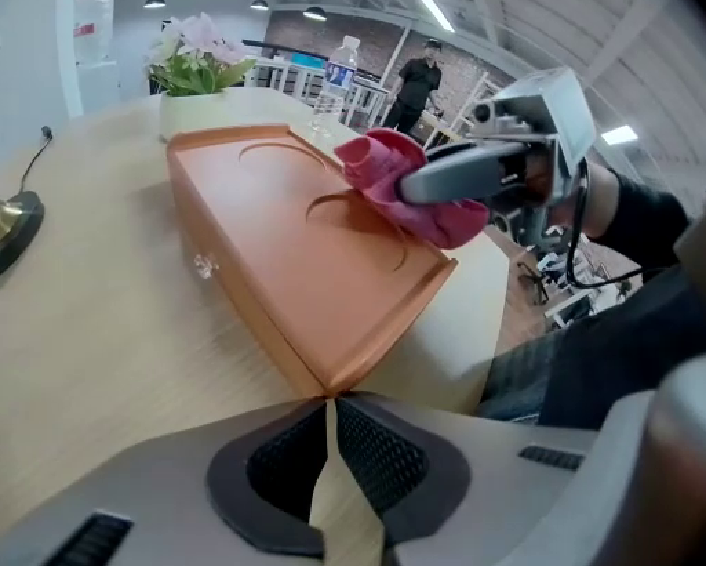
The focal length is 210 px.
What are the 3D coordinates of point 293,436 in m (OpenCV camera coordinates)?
(-0.022, 0.059, 0.067)

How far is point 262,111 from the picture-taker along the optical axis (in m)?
0.42

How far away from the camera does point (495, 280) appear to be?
36.8 centimetres

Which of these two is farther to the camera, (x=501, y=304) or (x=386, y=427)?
(x=501, y=304)

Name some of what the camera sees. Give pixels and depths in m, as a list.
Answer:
- tray (288, 235): 0.131 m
- cloth (390, 166): 0.137 m

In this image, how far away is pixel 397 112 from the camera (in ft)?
7.11

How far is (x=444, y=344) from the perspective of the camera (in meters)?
0.23

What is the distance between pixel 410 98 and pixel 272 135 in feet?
9.12

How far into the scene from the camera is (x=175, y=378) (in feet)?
0.35

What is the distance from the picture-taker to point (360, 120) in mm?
3441

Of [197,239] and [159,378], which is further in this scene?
[197,239]

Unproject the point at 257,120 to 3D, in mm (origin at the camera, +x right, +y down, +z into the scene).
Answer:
(-206, -369, 369)

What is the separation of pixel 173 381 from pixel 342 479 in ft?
0.45

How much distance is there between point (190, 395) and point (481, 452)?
16.0cm

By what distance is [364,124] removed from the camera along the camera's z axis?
336.3 centimetres

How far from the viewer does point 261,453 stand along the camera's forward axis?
0.05 metres

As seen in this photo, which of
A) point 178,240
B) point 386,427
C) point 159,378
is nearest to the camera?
point 386,427

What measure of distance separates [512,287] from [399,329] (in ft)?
9.35
